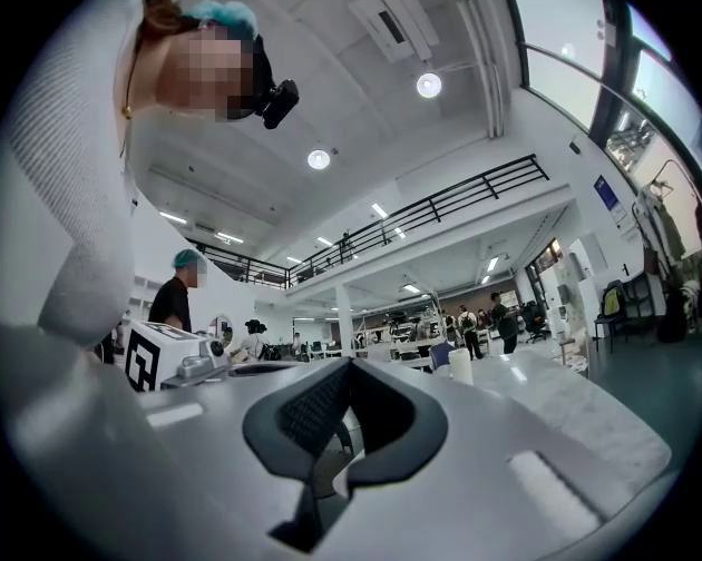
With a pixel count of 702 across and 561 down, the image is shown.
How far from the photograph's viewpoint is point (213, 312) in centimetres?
246.7

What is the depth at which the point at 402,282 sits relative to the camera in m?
5.151

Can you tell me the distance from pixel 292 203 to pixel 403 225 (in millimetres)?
4187

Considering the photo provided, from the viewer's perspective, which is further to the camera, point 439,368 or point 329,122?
point 329,122

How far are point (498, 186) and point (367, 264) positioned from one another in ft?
10.901

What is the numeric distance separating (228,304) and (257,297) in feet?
7.510

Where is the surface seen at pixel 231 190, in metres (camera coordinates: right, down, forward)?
(-4.133, -3.056, 4.654)

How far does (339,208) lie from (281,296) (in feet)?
11.484

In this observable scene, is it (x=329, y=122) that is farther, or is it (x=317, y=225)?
(x=317, y=225)

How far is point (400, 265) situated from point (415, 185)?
7.182 feet

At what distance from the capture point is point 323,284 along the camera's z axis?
14.871ft

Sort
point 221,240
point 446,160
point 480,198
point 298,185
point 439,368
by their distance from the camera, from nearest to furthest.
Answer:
point 439,368, point 480,198, point 446,160, point 298,185, point 221,240

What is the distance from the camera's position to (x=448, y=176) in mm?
3207

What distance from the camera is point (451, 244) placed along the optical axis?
2.817 metres

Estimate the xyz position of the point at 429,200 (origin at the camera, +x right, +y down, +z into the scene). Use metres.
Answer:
(1.727, -1.748, 3.284)

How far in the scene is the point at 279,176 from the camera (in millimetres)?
4540

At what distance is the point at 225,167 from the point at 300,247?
4.662 meters

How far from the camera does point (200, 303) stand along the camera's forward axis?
2.294 metres

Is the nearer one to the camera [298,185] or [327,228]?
[298,185]

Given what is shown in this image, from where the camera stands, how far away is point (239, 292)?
3.023m

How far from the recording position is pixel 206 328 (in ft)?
7.452

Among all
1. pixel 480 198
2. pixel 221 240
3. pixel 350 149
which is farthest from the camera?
pixel 221 240

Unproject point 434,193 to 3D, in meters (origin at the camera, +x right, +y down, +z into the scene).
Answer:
(1.937, -2.036, 3.415)
